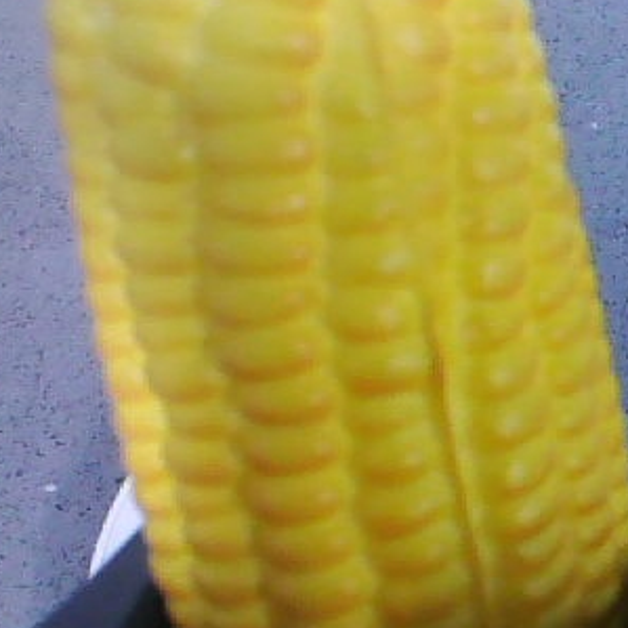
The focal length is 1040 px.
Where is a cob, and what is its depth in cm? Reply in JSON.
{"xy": [343, 284], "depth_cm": 8.1}
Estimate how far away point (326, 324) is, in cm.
8.2
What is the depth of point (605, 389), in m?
0.10
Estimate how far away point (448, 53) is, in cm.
8.2
